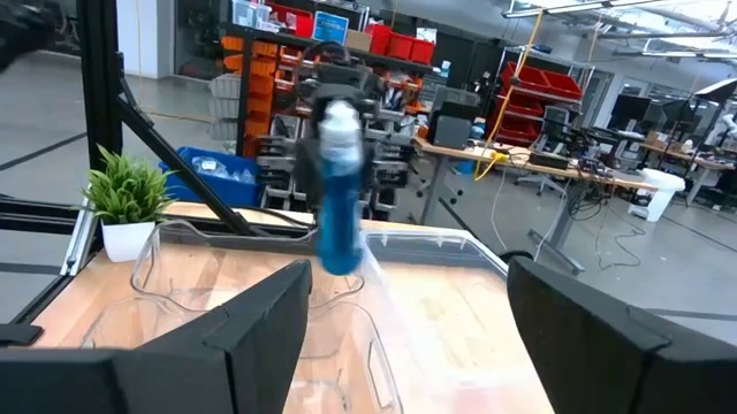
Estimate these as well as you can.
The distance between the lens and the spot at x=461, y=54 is 164.0 inches.
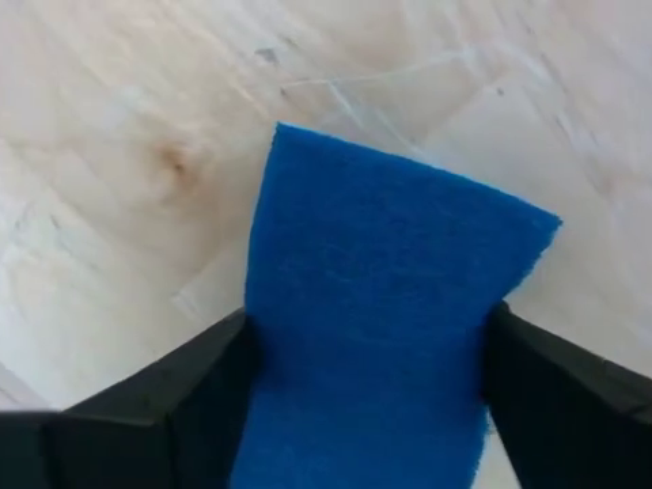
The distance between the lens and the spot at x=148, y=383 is 2.5 inches.
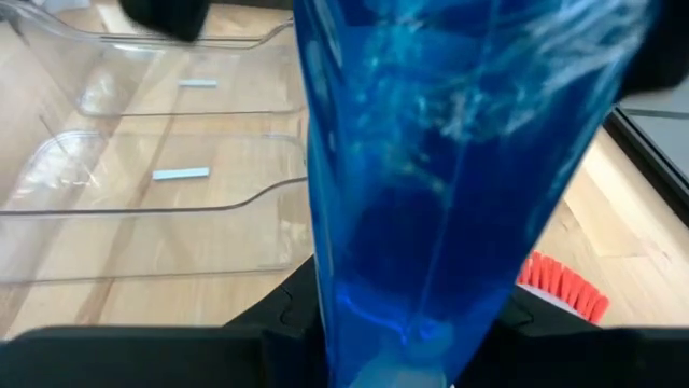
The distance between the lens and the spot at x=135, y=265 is 9.3 inches.
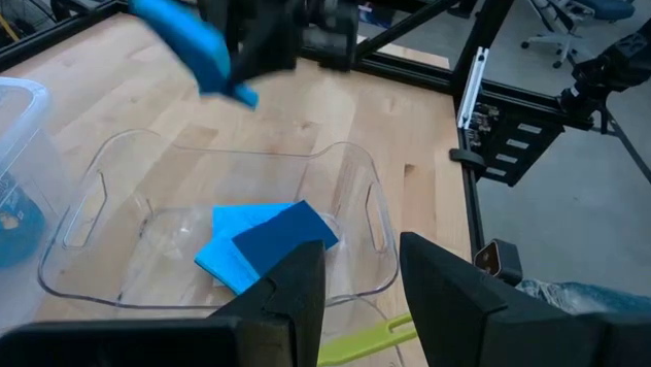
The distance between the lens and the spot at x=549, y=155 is 83.6 inches.
